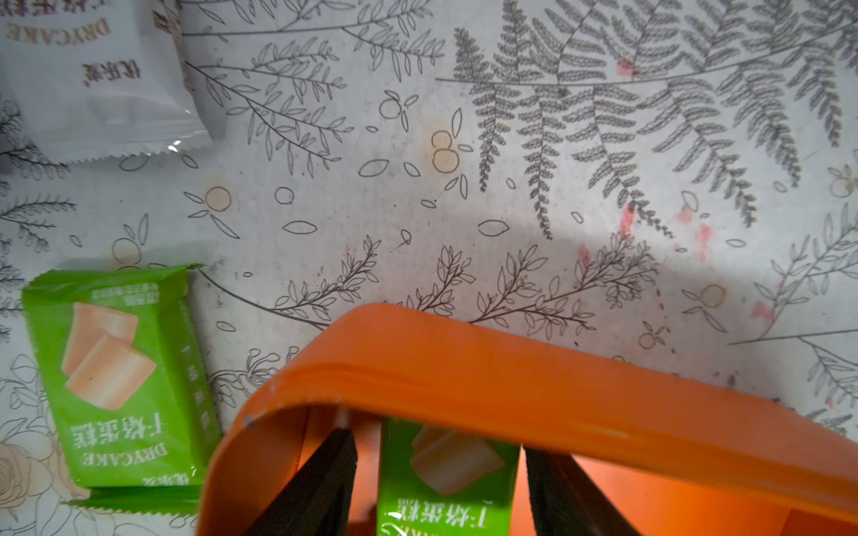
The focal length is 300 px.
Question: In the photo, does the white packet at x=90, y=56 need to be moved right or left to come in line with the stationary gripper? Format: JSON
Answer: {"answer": "right"}

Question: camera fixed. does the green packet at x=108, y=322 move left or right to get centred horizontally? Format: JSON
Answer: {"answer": "right"}

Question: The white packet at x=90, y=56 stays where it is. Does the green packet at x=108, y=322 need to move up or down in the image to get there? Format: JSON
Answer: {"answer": "up"}

